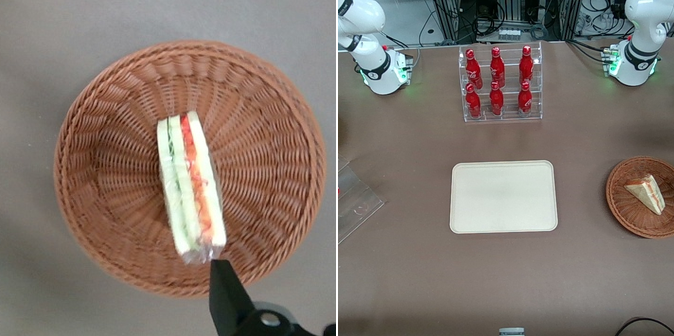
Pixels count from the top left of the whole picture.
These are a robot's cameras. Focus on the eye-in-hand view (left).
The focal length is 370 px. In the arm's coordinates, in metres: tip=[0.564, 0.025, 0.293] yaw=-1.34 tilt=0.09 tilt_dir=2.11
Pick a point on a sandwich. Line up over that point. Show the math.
Sandwich: at (188, 184)
Spot straight below the gripper: (139, 146)
Error right in the picture ≈ 0.053 m
Error up in the picture ≈ -0.024 m
Picture right, in the arm's axes = (cos(yaw), sin(yaw)) = (cos(-1.34), sin(-1.34)) = (0.229, -0.973)
Picture up, in the arm's axes = (-sin(yaw), cos(yaw)) = (0.973, 0.229)
Move = error right × picture right + error up × picture up = 0.053 × (0.229, -0.973) + (-0.024) × (0.973, 0.229) = (-0.011, -0.057) m
Target = tip + move = (0.564, 0.025) + (-0.011, -0.057) = (0.553, -0.032) m
Distance to move = √((-0.011)² + (-0.057)²) = 0.058 m
Lined up to begin with (within 0.02 m)? 0.058 ≥ 0.02, so no
